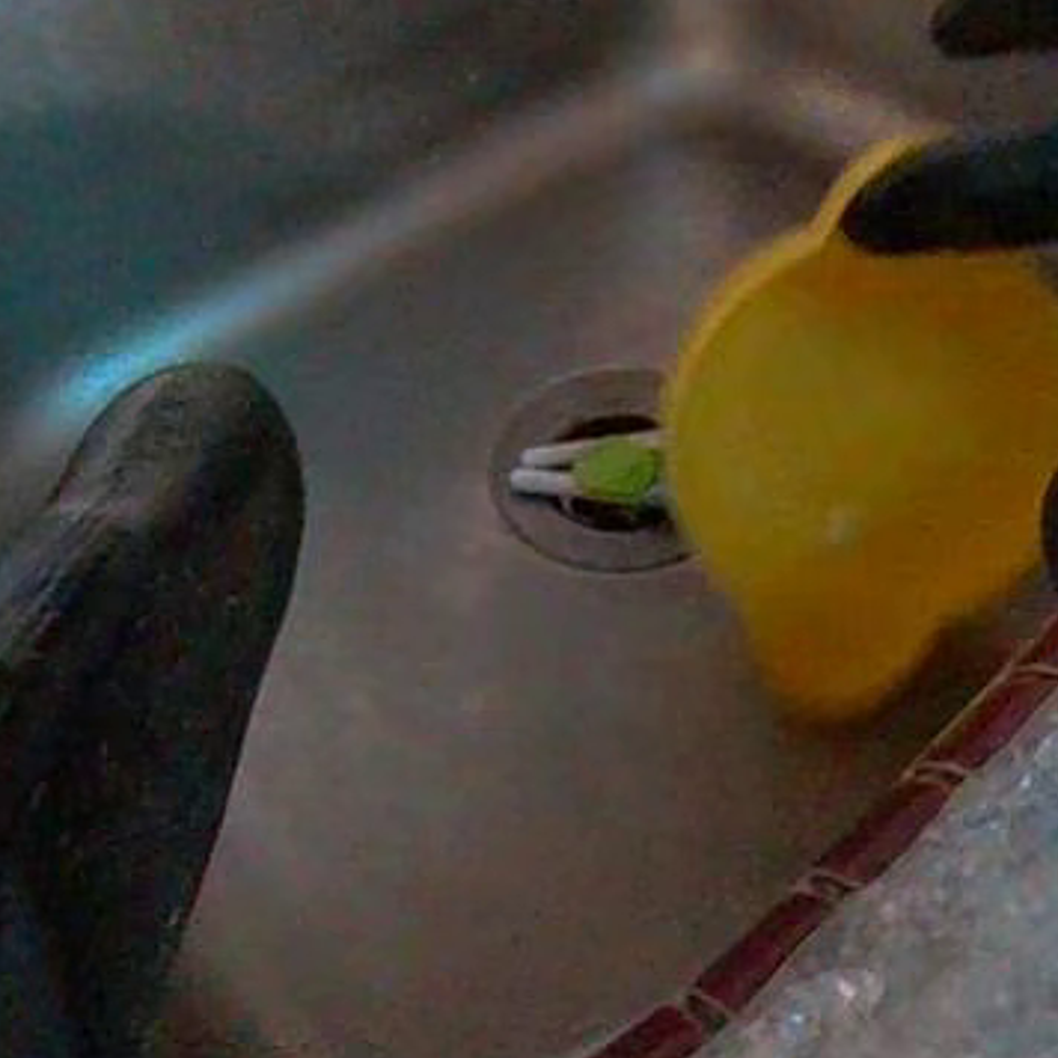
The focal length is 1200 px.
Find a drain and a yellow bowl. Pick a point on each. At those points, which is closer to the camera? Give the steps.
Drain: at (598, 402), depth ≈ 40.8 cm
Yellow bowl: at (869, 414), depth ≈ 29.9 cm
Compare the depths: 29.9 < 40.8
Closer to the camera: yellow bowl
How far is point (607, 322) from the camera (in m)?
0.431
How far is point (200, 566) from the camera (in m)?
0.078
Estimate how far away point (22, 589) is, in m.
0.068
